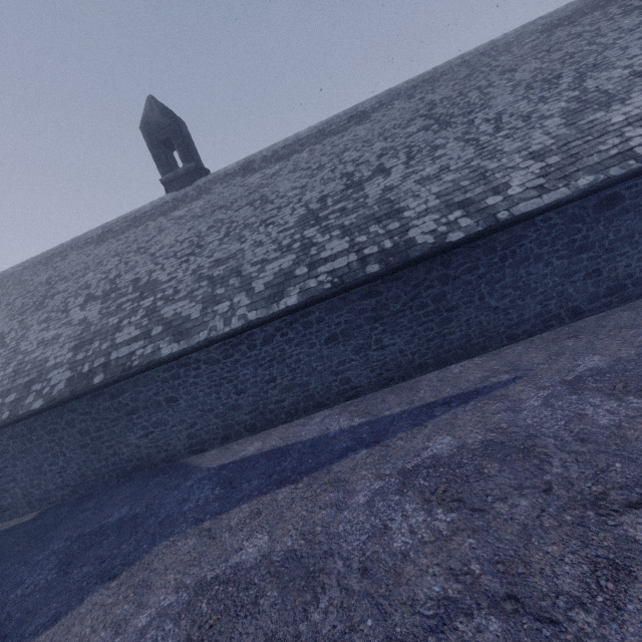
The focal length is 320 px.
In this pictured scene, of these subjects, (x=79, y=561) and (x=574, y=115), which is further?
(x=574, y=115)

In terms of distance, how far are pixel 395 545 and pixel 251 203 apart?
1113 centimetres

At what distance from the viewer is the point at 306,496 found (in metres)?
5.46

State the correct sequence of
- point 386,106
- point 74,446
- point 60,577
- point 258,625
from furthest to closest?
point 386,106
point 74,446
point 60,577
point 258,625

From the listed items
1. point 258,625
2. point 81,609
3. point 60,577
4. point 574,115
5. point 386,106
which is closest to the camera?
point 258,625

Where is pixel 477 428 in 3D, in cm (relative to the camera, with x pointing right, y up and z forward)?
(263, -181, 538)

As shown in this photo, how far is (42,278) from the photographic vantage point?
45.1 ft

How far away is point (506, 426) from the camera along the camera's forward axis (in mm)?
5160

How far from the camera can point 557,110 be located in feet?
28.9

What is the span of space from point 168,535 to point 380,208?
8.92 metres

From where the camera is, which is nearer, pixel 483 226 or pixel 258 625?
pixel 258 625

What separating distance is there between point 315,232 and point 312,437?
18.4ft

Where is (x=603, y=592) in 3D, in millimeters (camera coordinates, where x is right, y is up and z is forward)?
(2397, -2303, 2725)

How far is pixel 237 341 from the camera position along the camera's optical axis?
8383 mm

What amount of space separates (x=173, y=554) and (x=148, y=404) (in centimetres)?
446

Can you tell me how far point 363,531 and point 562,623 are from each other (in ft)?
7.23

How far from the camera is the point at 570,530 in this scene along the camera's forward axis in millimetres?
3299

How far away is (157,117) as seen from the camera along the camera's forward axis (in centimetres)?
1372

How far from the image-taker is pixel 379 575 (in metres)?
3.63

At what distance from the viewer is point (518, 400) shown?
5684 millimetres

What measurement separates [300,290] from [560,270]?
620cm

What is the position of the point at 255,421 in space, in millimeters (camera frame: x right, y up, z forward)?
(-1789, -2746, 8742)

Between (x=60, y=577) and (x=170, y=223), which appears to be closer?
(x=60, y=577)
